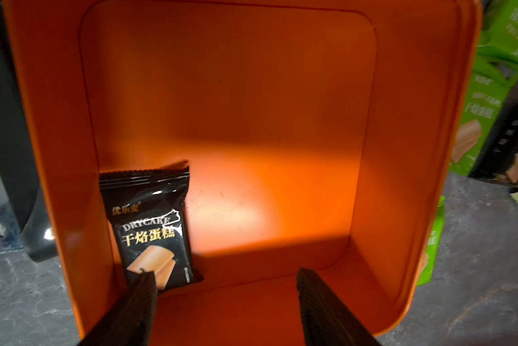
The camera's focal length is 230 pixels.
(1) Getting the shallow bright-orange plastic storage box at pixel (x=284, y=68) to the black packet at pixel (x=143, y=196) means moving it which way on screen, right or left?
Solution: Left.
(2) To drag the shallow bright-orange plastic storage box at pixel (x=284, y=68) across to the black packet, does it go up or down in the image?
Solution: Down.
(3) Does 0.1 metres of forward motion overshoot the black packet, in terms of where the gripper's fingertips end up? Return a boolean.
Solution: True
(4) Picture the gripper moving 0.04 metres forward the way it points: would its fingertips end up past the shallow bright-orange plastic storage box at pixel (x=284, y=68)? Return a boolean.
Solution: False
